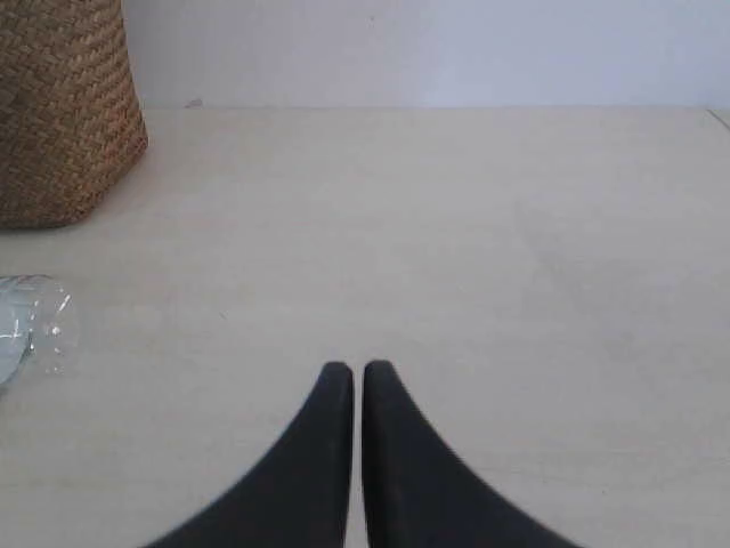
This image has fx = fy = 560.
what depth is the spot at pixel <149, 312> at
Approximately 39.4 cm.
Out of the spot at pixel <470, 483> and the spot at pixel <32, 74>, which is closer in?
The spot at pixel <470, 483>.
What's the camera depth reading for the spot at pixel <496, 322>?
Approximately 38.5 cm.
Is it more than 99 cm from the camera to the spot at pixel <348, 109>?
No.
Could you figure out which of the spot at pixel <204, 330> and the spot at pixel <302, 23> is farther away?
The spot at pixel <302, 23>.
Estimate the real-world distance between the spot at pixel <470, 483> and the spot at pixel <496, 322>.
Approximately 32.1 cm.
